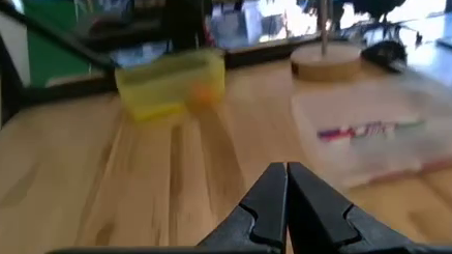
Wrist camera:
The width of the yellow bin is 0.177 m.
